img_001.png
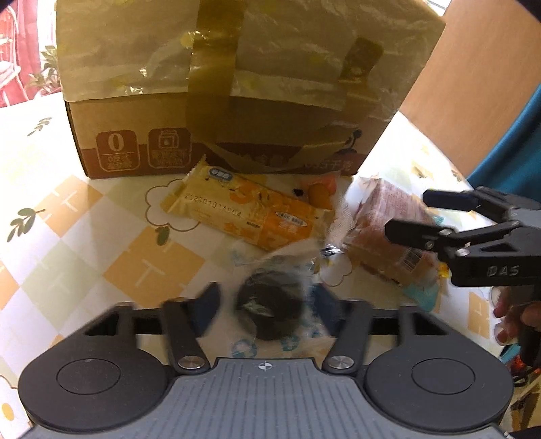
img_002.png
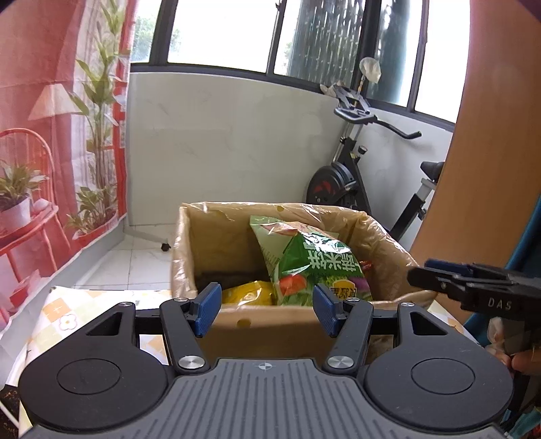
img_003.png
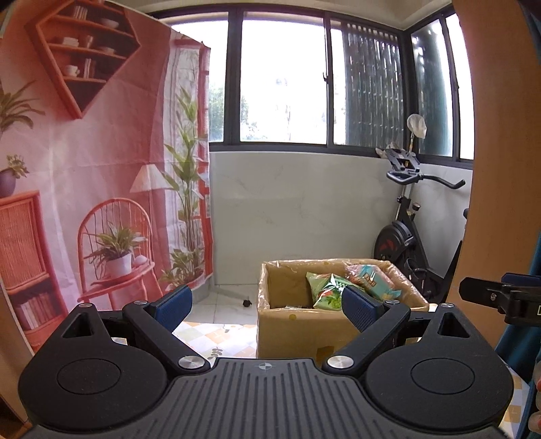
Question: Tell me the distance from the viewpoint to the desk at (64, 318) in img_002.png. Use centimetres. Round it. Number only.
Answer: 32

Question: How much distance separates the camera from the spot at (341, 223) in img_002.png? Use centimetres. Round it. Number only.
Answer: 38

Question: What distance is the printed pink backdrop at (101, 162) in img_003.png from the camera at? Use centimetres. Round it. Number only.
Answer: 77

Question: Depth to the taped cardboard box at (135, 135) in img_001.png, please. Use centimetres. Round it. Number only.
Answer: 16

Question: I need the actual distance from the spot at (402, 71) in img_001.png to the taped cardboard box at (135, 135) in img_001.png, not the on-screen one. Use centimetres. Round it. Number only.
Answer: 23

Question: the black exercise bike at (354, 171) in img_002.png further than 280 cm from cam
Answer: No.

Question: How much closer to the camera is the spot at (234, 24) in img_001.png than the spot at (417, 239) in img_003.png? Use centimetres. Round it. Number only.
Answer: 117

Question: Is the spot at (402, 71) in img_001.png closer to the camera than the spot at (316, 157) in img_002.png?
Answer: Yes.

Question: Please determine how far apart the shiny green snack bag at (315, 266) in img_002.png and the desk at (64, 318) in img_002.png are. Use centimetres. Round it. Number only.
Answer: 44

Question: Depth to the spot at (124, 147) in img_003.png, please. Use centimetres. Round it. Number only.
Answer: 87

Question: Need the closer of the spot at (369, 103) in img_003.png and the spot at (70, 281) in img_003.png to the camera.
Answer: spot at (70, 281) in img_003.png

